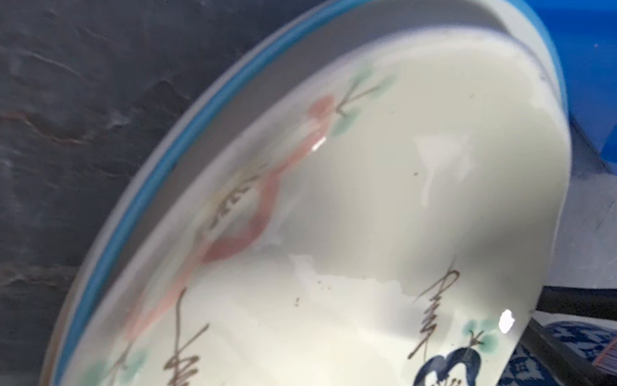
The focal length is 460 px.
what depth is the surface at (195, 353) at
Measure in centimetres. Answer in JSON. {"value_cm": 10.7}
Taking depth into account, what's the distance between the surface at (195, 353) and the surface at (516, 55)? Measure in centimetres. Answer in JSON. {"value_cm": 10.7}
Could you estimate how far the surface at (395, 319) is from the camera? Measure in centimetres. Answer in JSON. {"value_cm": 16.7}
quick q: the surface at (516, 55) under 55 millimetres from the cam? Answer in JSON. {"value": false}
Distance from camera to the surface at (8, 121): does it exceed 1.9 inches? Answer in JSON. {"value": true}
